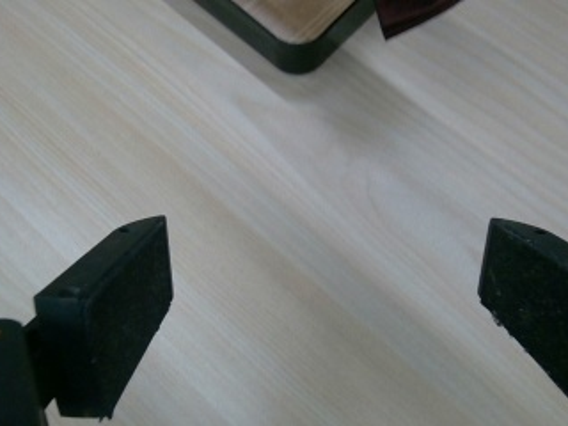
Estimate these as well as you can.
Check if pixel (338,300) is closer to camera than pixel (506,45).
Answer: yes
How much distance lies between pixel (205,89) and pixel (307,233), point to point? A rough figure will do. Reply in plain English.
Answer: The straight-line distance between pixel (205,89) and pixel (307,233) is 0.11 meters.
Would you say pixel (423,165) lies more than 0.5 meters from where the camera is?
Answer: no
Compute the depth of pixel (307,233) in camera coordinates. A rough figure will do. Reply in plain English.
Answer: Along the camera's viewing axis, pixel (307,233) is 0.21 meters out.
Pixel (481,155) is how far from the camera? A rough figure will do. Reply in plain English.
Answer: Measured from the camera, pixel (481,155) is 0.22 meters away.
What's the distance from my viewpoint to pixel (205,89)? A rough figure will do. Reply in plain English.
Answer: Along the camera's viewing axis, pixel (205,89) is 0.24 meters out.
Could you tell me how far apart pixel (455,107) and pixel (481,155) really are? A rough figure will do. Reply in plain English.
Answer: distance from pixel (455,107) to pixel (481,155) is roughly 0.03 meters
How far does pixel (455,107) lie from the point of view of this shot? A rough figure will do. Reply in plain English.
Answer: Pixel (455,107) appears at a camera distance of 0.23 meters.
